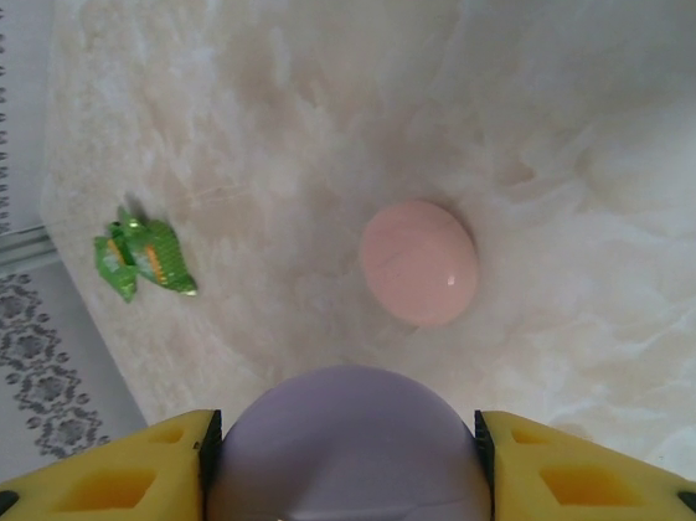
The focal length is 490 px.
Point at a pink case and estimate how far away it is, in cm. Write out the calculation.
Location: (417, 262)
Endpoints: (402, 204), (439, 323)
Apparent size = √((439 - 402)² + (323 - 204)²) = 125 px
Real size ≈ 4.7 cm
Depth = focal length · real size / apparent size = 490 · 4.7 / 125 = 18.4 cm
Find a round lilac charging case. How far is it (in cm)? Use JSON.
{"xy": [349, 467], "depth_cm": 7.4}
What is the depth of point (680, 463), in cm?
15.3
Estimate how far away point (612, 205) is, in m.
0.143
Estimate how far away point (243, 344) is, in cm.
33.7
